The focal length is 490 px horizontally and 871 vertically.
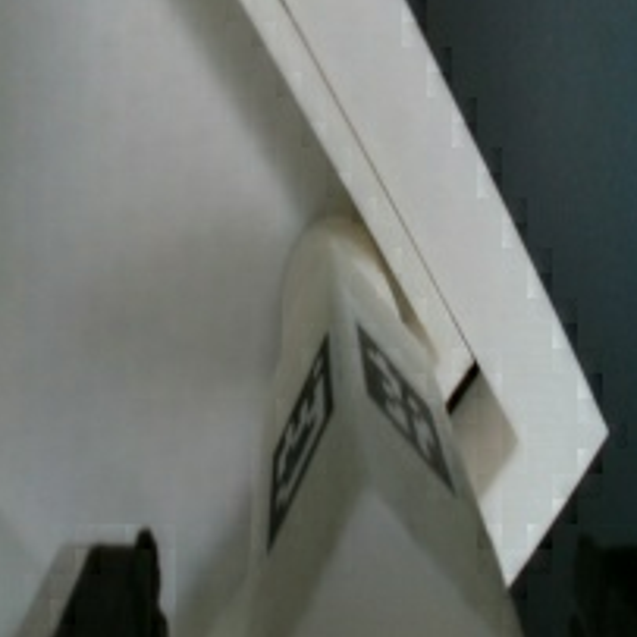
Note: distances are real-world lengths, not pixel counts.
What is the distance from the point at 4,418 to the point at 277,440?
11.5cm

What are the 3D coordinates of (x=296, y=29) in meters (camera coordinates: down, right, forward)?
(-0.038, -0.005, 0.117)

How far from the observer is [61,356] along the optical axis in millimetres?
155

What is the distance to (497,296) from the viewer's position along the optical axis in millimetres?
132

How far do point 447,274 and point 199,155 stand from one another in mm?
73

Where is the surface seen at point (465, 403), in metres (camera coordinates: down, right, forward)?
(0.016, 0.049, 0.164)

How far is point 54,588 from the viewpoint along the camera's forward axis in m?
0.074

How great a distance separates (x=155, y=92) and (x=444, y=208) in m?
0.082

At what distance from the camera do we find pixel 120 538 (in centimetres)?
16.7

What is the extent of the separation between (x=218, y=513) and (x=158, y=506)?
0.019m

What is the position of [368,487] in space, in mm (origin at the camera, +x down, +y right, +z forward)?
(12, 7, 64)

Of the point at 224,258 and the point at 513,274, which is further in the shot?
the point at 224,258

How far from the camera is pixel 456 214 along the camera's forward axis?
0.417 feet

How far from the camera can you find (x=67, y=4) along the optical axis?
13.6 cm

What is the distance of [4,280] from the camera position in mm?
150

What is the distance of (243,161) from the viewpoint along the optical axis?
0.147 m

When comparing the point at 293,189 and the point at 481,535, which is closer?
the point at 481,535

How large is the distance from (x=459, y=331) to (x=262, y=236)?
60mm

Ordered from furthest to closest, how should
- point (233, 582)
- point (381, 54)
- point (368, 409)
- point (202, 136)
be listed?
1. point (233, 582)
2. point (202, 136)
3. point (381, 54)
4. point (368, 409)

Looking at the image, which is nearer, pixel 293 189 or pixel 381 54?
pixel 381 54

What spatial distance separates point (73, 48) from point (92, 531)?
8.6 cm

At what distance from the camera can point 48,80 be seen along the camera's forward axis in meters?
0.140

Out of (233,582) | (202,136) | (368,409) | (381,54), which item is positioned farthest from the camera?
(233,582)
